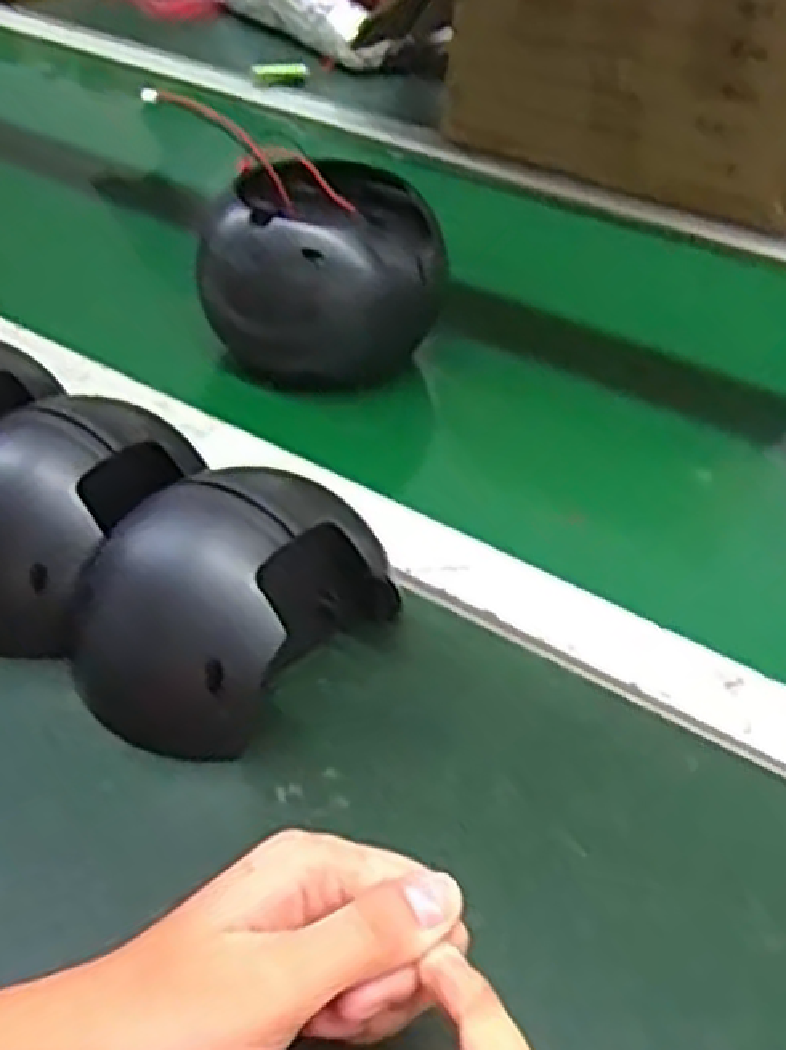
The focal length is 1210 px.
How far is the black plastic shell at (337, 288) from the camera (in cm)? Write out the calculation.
Edge pixels: (194, 273), (448, 273)
Real size: about 14.1 cm
Size in the image = 448 - 194 = 254 px
Distance = focal length * real size / size in the image = 1210 * 14.1 / 254 = 67.2 cm
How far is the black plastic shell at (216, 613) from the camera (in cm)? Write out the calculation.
Edge pixels: (92, 715), (341, 498)
Real size: about 12.4 cm
Size in the image = sqrt((341 - 92)^2 + (715 - 498)^2) = 330 px
Distance = focal length * real size / size in the image = 1210 * 12.4 / 330 = 45.5 cm
